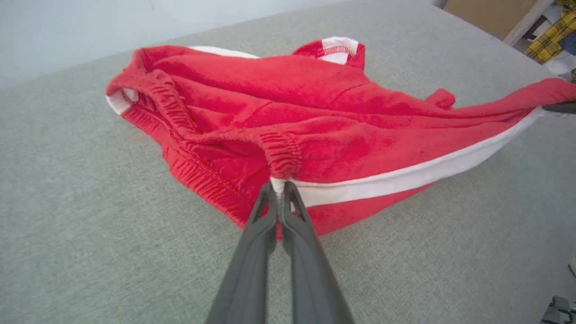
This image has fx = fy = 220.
(1) Say which is more distant from the camera: the spot at (438, 183) or the spot at (200, 219). Answer in a sentence.
Solution: The spot at (438, 183) is the more distant one.
(2) Does the spot at (172, 300) fall at a range of less than 10 centimetres from the camera?
Solution: no
(3) How far from the spot at (172, 300) is the spot at (368, 177)? Answer in a sentence.
Solution: It comes to 14.8 centimetres.
(4) What's the distance to the spot at (414, 166) from the camera position? Answer in a sentence.
Solution: I'd estimate 16.4 centimetres.
(5) The spot at (414, 166) and the spot at (438, 183): distance? Tell me briefly.
Solution: 5.2 centimetres
(6) Need depth of the spot at (243, 150) from the camera. Tell me briefly.
Solution: Looks like 16.2 centimetres.
(7) Estimate the camera's range to the spot at (368, 177). Answer in a sentence.
Solution: I'd say 15.8 centimetres.
